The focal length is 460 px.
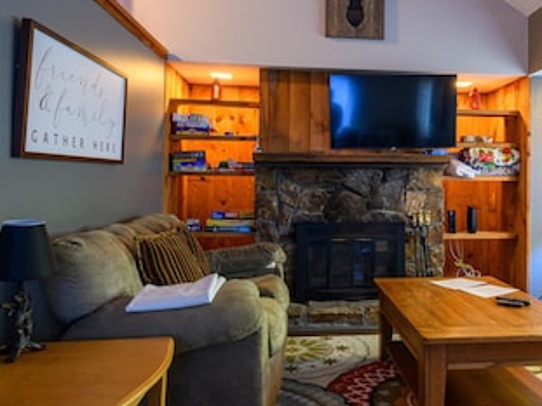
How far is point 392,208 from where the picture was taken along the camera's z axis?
13.0 ft

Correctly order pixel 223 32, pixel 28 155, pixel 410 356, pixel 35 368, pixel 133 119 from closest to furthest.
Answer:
pixel 35 368 → pixel 28 155 → pixel 410 356 → pixel 133 119 → pixel 223 32

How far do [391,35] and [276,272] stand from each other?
7.43 ft

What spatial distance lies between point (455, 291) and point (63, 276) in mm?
1919

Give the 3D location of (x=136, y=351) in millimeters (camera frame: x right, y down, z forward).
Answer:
(-427, 492, 1712)

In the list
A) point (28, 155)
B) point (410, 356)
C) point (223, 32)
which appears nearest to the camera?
point (28, 155)

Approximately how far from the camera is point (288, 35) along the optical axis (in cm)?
389

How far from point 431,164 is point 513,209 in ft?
3.24

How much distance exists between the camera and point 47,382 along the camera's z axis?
1483mm

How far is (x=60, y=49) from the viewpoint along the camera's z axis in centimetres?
228

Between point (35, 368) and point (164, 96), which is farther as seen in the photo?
point (164, 96)

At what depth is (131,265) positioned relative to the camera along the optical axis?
241cm

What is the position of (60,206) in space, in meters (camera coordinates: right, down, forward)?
(-0.95, 0.00, 2.41)

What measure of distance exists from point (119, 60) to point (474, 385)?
2.76m

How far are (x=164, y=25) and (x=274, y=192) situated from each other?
1634 mm

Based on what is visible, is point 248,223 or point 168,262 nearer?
point 168,262

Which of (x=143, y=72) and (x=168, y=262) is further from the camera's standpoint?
(x=143, y=72)

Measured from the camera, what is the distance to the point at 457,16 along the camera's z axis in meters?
3.81

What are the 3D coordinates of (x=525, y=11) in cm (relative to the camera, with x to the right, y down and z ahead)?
(229, -173, 372)

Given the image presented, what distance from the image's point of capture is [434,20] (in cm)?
383

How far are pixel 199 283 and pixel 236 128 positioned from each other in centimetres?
262

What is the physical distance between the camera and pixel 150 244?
2574mm

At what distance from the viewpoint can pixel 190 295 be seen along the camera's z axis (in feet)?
6.46
